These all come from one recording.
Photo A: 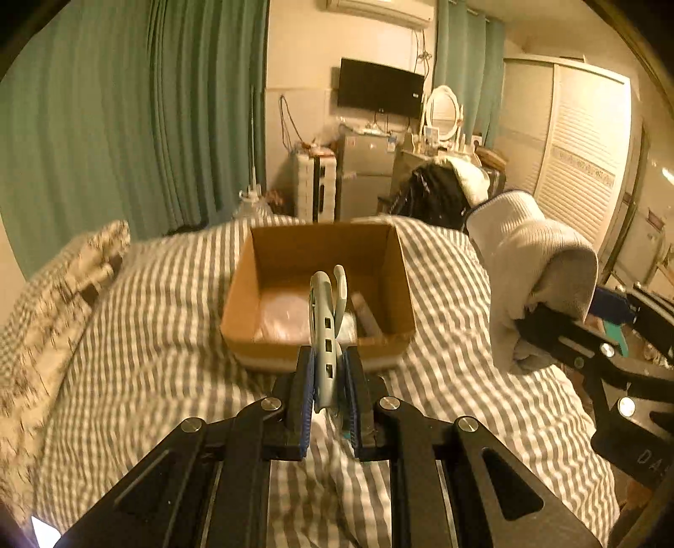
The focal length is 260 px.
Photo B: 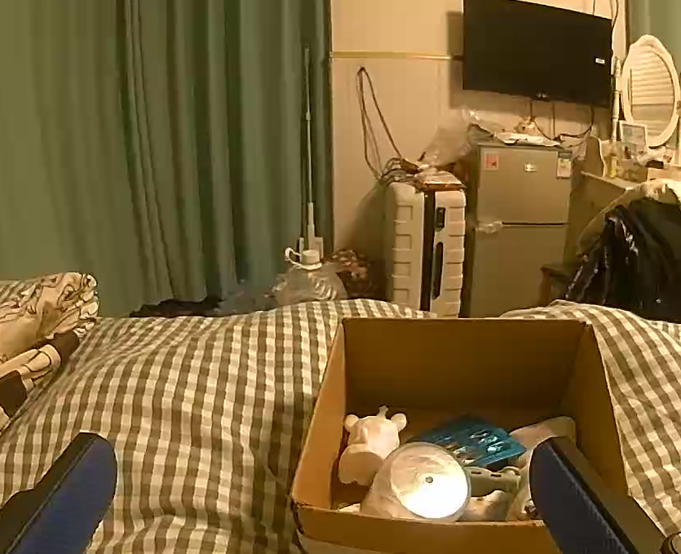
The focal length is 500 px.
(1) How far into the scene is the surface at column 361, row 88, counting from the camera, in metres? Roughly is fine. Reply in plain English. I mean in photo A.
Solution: From the lens, the surface at column 361, row 88 is about 1.60 metres away.
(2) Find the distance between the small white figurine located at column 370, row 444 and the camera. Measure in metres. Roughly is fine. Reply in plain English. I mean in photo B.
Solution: From where the picture was taken, the small white figurine located at column 370, row 444 is about 0.39 metres away.
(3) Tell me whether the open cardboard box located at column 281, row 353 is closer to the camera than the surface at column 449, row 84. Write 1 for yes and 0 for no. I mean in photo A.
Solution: 1
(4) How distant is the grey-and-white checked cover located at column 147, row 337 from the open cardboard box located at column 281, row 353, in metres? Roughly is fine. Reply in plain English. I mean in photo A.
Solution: The actual distance between the open cardboard box located at column 281, row 353 and the grey-and-white checked cover located at column 147, row 337 is close to 0.22 metres.
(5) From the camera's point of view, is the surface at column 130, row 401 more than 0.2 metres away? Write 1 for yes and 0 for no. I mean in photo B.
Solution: 1
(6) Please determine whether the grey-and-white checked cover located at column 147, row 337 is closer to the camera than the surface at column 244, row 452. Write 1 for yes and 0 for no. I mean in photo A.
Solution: 0
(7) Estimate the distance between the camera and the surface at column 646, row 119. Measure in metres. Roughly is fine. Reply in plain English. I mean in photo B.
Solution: Along the camera's viewing axis, the surface at column 646, row 119 is 2.00 metres out.
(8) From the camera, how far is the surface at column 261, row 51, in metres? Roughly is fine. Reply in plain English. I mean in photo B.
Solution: Looking through the camera, the surface at column 261, row 51 is about 2.06 metres away.
